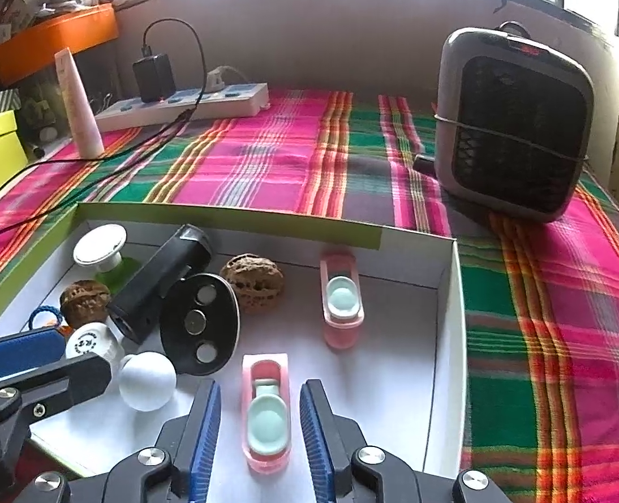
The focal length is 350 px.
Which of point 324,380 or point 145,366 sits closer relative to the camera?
point 145,366

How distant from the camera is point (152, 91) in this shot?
415mm

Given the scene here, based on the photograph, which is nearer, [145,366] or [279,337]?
[145,366]

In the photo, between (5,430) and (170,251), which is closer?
(5,430)

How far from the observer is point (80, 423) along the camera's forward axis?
121 mm

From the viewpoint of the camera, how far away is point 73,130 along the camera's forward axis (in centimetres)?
32.9

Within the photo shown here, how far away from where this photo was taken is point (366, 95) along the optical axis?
1.535ft

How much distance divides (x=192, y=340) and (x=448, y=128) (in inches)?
8.38

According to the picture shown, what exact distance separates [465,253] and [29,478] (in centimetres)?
27.7

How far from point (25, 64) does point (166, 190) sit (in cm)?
43.5

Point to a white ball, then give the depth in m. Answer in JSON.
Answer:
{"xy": [146, 382], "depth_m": 0.120}

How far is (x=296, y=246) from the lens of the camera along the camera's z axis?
18.5cm

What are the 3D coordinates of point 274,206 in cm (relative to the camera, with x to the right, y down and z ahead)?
(-2.4, -3.2, 24.5)

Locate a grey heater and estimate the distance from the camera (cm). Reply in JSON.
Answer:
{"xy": [514, 127], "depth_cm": 19.6}

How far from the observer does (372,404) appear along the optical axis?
0.441 ft

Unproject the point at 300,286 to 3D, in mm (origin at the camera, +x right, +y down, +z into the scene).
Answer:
(-5, 19, 185)

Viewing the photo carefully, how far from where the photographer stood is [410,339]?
159 millimetres

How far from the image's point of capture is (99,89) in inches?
20.40

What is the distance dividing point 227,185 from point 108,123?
11.92 inches
